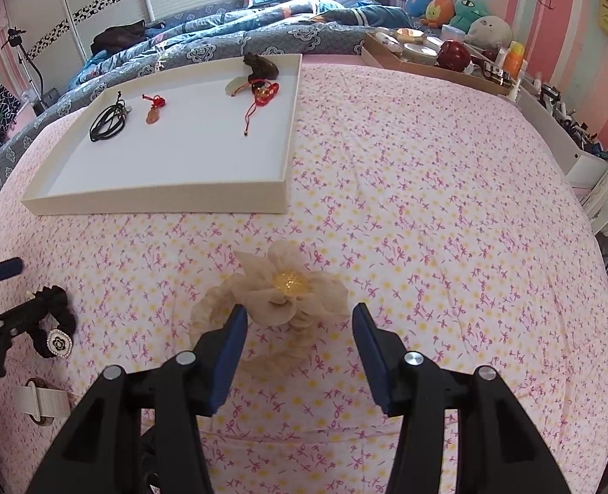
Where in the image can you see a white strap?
(46, 402)

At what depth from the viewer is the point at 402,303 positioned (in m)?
0.15

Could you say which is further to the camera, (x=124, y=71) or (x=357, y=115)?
(x=124, y=71)

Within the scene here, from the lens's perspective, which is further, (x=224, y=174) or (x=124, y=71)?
(x=124, y=71)

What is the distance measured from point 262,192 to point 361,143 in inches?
4.57

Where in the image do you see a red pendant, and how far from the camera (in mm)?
(155,111), 259 mm

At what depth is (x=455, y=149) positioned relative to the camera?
0.22 meters

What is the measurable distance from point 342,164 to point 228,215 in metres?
0.10

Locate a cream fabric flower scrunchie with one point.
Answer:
(293, 288)

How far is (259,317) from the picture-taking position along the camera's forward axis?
0.13 meters

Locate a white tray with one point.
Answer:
[162,202]

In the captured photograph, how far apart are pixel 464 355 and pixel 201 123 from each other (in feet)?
1.03

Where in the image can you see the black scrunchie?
(57,322)

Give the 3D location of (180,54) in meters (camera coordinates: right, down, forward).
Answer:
(-0.330, -0.517, 0.498)

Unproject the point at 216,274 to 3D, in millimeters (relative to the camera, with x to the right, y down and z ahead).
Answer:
(-57, 18, 161)

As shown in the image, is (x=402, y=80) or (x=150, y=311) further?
(x=402, y=80)

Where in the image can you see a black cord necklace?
[107, 121]

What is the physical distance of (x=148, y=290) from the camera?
15.5 centimetres

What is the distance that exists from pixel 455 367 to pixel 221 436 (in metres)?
0.14

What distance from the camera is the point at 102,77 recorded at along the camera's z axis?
51.2cm

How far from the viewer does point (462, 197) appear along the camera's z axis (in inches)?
7.53

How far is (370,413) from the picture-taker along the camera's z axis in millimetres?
119

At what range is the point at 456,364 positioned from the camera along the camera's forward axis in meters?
0.13
